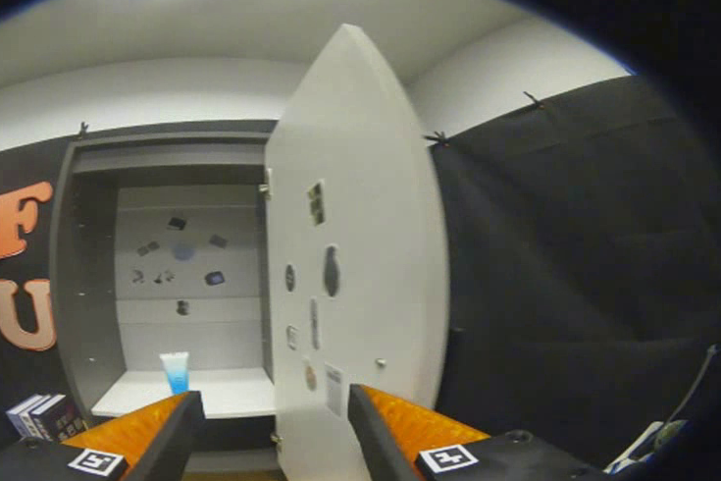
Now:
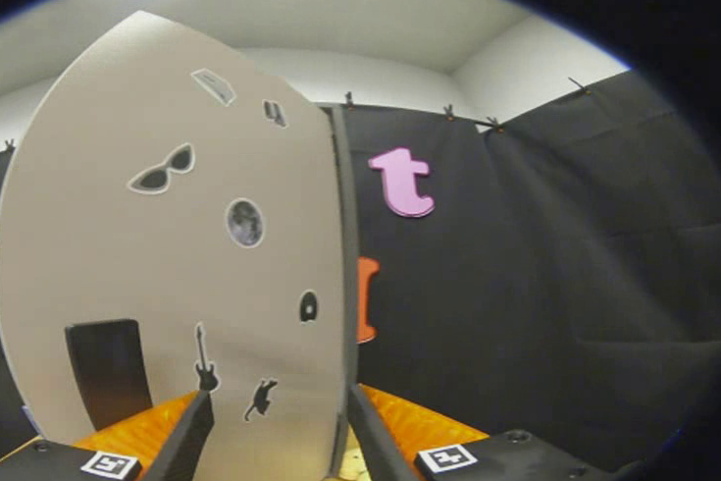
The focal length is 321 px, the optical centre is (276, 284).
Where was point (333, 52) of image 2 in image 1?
[289, 68]
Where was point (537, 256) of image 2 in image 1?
[474, 263]
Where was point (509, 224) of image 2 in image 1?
[448, 234]
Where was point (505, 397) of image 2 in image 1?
[450, 393]
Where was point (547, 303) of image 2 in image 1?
[486, 306]
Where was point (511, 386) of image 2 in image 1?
[455, 383]
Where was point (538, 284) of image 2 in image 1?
[476, 288]
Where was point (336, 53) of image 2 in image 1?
[293, 69]
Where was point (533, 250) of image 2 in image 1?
[471, 258]
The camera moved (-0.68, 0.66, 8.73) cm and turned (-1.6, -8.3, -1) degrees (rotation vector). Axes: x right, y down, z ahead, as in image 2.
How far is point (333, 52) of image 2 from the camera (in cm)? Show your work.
In image 1: (289, 68)
Lens distortion: too large to triangulate
Estimated depth ≈ 149.4 cm
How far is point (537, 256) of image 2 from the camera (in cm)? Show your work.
In image 1: (474, 263)
Lens distortion: too large to triangulate
Estimated depth ≈ 83.2 cm
